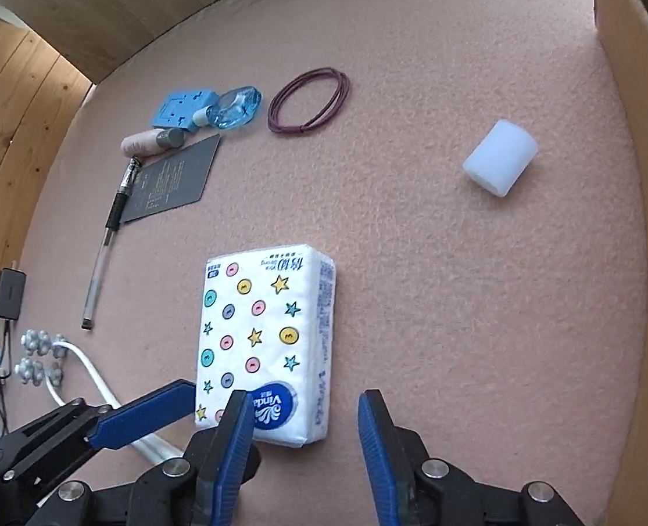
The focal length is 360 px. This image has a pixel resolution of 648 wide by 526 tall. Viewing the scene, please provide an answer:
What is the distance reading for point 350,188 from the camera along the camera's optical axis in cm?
16.6

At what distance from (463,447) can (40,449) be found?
0.18 meters

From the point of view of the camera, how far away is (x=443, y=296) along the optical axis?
0.432 feet

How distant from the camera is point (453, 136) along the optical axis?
0.15 m

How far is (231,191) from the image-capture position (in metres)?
0.20

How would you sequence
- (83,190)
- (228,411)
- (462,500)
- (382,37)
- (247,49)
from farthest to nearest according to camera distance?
(83,190)
(247,49)
(382,37)
(228,411)
(462,500)

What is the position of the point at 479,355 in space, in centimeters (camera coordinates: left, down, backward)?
(-5.7, 3.2, -11.9)

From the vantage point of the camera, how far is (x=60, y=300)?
283 mm

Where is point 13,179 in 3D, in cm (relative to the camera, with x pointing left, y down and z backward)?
(47.3, -15.1, -39.1)

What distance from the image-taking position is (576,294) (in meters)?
0.11

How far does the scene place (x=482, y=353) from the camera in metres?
0.12

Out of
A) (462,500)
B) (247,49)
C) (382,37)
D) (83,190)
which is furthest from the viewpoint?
(83,190)

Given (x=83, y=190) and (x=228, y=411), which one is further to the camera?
(x=83, y=190)

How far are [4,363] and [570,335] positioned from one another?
0.60 metres

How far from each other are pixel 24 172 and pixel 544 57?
638 mm

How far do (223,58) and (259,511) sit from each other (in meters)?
0.33

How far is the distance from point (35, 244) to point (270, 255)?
0.44 meters

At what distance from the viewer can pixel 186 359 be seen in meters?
0.18

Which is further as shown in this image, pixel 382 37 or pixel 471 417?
pixel 382 37

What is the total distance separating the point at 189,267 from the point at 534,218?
179mm

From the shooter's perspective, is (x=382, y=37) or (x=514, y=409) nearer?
(x=514, y=409)

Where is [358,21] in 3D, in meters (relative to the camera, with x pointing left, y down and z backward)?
(-0.026, -0.167, -0.206)

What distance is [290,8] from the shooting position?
0.824 ft
